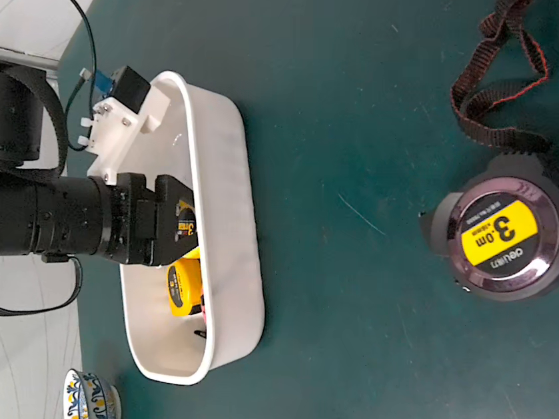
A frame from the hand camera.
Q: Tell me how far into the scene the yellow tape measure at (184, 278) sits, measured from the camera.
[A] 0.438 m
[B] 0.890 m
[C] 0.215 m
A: A
